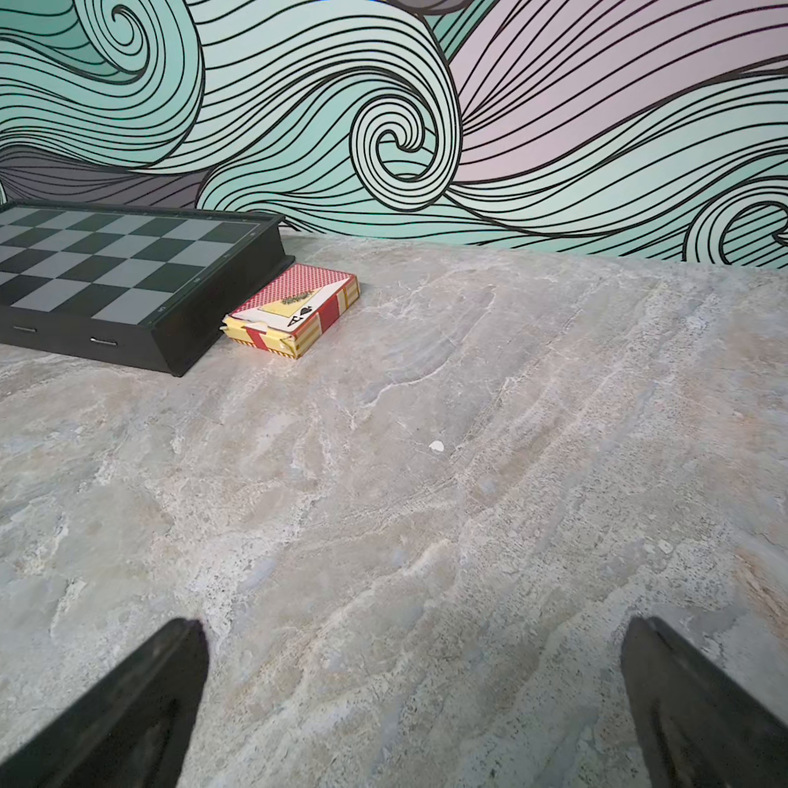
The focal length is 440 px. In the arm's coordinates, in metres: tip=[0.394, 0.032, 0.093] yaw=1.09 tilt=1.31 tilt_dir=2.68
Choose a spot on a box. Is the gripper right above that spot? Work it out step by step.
Box: pixel (297, 307)
Spot straight below the gripper: (428, 749)
Error right in the picture ≈ -0.091 m
Error up in the picture ≈ 0.252 m
Picture right, in the arm's axes = (cos(yaw), sin(yaw)) = (cos(1.09), sin(1.09)) = (0.462, 0.887)
Picture up, in the arm's axes = (-sin(yaw), cos(yaw)) = (-0.887, 0.462)
Move = error right × picture right + error up × picture up = -0.091 × (0.462, 0.887) + 0.252 × (-0.887, 0.462) = (-0.266, 0.036) m
Goal = tip + move = (0.394, 0.032) + (-0.266, 0.036) = (0.128, 0.068) m
Length of the move = √((-0.266)² + 0.036²) = 0.268 m
Lined up (within 0.02 m)? 0.268 ≥ 0.02, so no
